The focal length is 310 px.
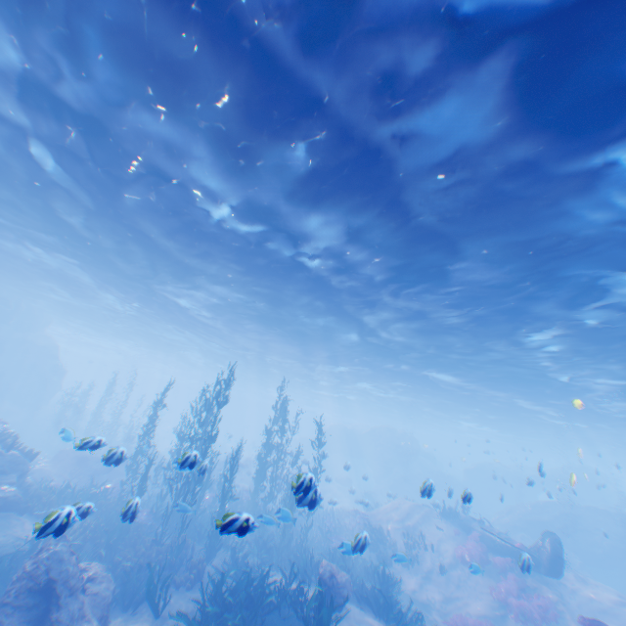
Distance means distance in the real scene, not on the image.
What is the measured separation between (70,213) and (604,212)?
62.8 feet

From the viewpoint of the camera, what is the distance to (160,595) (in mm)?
9406

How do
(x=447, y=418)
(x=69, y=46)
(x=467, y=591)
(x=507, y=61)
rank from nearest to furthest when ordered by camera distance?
1. (x=507, y=61)
2. (x=69, y=46)
3. (x=467, y=591)
4. (x=447, y=418)

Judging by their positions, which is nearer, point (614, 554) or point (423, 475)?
point (614, 554)

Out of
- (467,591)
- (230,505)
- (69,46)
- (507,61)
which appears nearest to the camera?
(507,61)

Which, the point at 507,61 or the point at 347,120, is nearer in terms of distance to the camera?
the point at 507,61

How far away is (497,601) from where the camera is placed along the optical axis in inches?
570

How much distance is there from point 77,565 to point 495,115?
1481 centimetres

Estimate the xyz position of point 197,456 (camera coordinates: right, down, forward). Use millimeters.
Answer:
(-2660, 3289, 7184)

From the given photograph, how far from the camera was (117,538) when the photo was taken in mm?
12641

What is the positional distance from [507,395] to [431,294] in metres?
18.5

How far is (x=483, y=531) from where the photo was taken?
61.2 feet

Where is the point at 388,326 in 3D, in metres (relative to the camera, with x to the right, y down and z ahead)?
(4.34, 0.76, 17.91)

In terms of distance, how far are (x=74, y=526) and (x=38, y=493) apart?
243 cm

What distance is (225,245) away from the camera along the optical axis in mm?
13539

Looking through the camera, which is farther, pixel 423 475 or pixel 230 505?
pixel 423 475

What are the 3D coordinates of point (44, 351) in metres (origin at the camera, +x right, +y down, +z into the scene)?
(-28.68, 4.13, 33.44)

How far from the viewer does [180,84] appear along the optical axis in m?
7.27

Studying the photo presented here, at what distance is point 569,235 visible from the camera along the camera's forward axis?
29.3 feet

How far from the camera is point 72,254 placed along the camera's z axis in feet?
59.4

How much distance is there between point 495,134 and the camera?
679 centimetres

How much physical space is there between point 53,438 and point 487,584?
117 feet

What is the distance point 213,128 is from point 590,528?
121 feet
